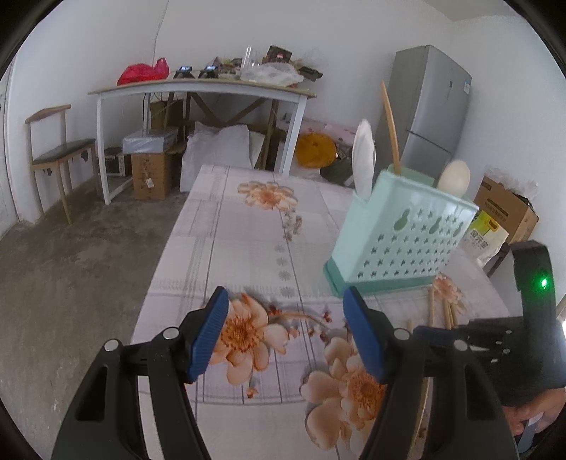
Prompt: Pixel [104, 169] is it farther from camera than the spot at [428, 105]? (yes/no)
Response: No.

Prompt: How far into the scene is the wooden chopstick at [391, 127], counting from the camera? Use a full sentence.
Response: From the viewpoint of this photo, the wooden chopstick at [391, 127] is 7.7 inches away.

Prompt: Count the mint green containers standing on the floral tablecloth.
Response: There is one mint green container on the tablecloth.

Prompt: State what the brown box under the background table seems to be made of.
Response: It seems to be made of cardboard.

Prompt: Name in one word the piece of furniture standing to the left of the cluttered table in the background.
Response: Chair

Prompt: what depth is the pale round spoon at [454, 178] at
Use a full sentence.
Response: The pale round spoon at [454, 178] is at a depth of 7.5 inches.

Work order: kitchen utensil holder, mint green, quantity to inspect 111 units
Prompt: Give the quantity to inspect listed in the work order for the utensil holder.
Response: 111 units

